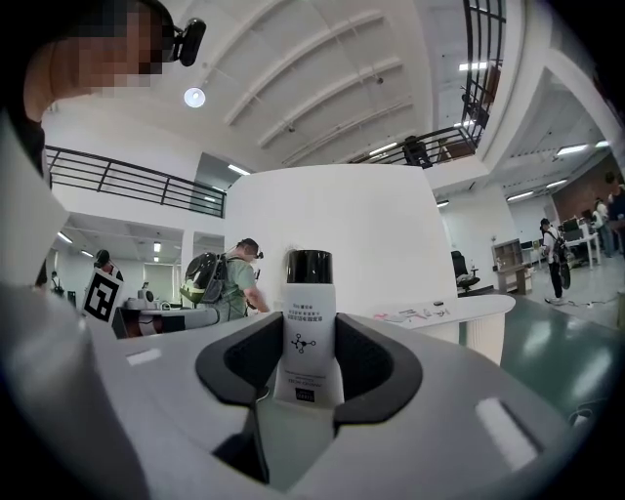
foreground pick, the spot at x=200, y=190 vs the spot at x=298, y=315	the spot at x=298, y=315
foreground pick, the spot at x=312, y=292 vs the spot at x=288, y=212	the spot at x=312, y=292
foreground pick, the spot at x=241, y=233 vs the spot at x=397, y=246	the spot at x=397, y=246
lens-to-spot at x=197, y=220 distance	3.09 m
measured distance the spot at x=197, y=220 to the spot at x=312, y=292	4.17 m
